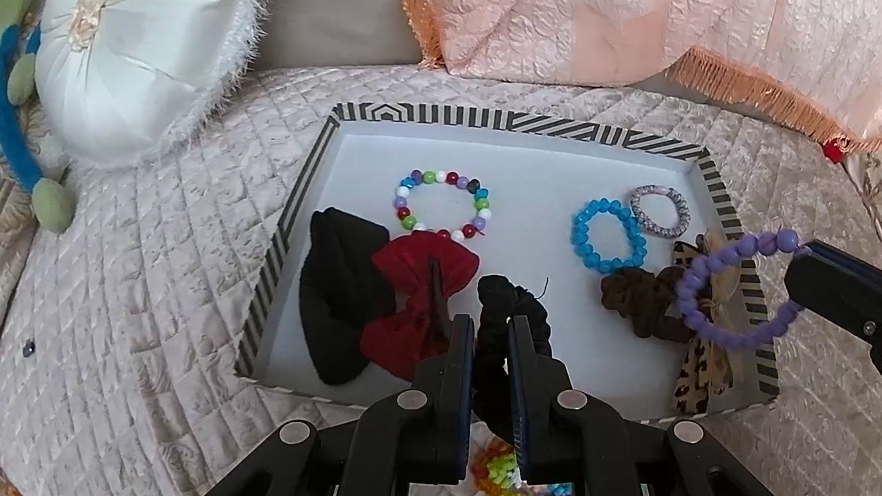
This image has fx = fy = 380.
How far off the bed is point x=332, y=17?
about 1.9in

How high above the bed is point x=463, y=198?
about 0.0in

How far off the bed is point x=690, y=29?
about 4.0in

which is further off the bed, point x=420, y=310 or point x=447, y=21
point x=447, y=21

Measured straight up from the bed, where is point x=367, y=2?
about 2.6in

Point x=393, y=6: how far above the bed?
about 2.4in

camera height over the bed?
about 8.7in

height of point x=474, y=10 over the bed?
about 2.9in

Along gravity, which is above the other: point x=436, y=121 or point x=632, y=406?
point x=436, y=121

